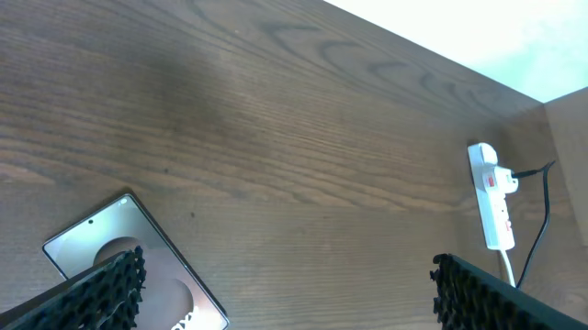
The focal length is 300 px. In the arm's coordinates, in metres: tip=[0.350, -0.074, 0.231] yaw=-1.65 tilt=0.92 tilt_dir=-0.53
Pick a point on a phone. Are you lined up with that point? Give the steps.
Phone: pixel (178, 306)
Where the gripper would land if lowered vertically: (174, 269)
Offset right in the picture: about 0.009 m
Offset up in the picture: about -0.034 m
Picture right, in the arm's axes = (cos(yaw), sin(yaw)) = (cos(-1.65), sin(-1.65)) = (-0.079, -0.997)
Picture up, in the arm's axes = (-sin(yaw), cos(yaw)) = (0.997, -0.079)
Move = offset right * picture right + offset up * picture up = 0.009 * (-0.079, -0.997) + (-0.034) * (0.997, -0.079) = (-0.035, -0.006) m
Target = tip + move = (0.350, -0.074) + (-0.035, -0.006) = (0.315, -0.080) m
Distance to move = sqrt((-0.035)^2 + (-0.006)^2) = 0.036 m
Lined up (within 0.02 m)? 0.036 >= 0.02, so no
